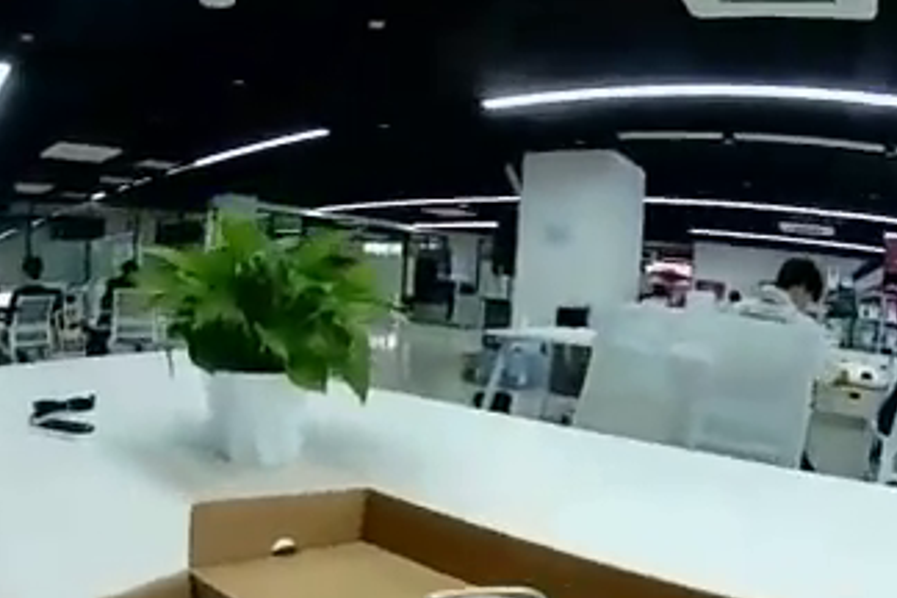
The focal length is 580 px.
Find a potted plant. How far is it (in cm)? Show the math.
Location: (269, 314)
Endpoints: (196, 366), (374, 281)
Size in the image = √((374 - 196)² + (366 - 281)²) = 197 px
Real size ≈ 26.5 cm
Distance from the camera = focal length × real size / size in the image = 580 × 26.5 / 197 = 78.0 cm
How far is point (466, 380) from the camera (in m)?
5.011
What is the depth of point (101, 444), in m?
0.764
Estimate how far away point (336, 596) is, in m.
0.303
